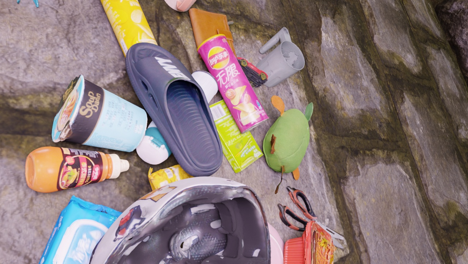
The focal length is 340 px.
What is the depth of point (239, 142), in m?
0.73
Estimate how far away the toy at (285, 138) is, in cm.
79.0
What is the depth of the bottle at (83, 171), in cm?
52.1
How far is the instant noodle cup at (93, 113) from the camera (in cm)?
54.6
